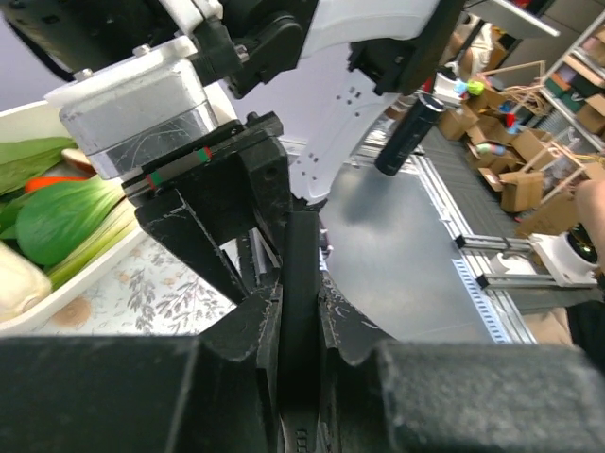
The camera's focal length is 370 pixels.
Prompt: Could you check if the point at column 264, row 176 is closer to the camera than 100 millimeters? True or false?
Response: False.

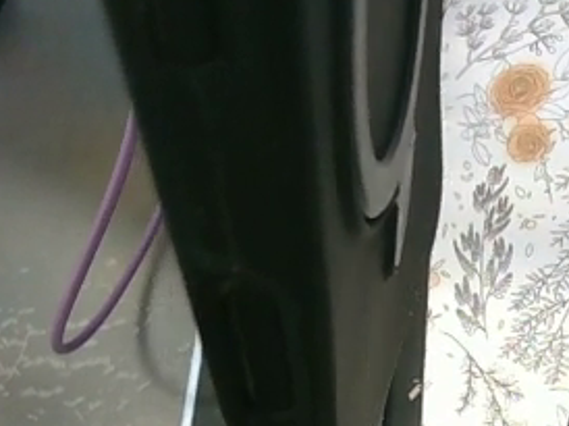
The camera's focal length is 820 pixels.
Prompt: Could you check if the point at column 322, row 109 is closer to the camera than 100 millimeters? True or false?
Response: True.

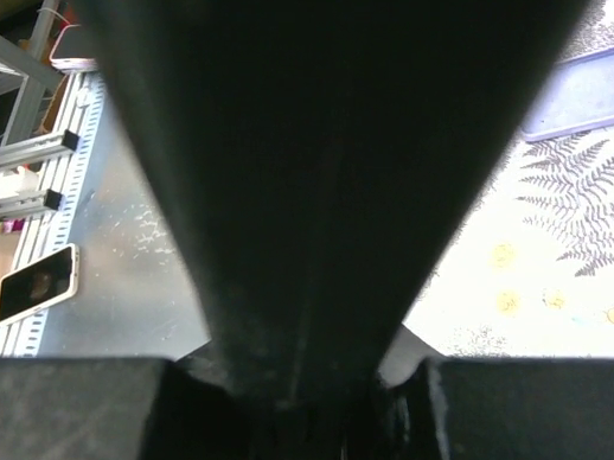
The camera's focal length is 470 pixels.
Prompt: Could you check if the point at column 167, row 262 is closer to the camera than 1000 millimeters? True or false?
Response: True.

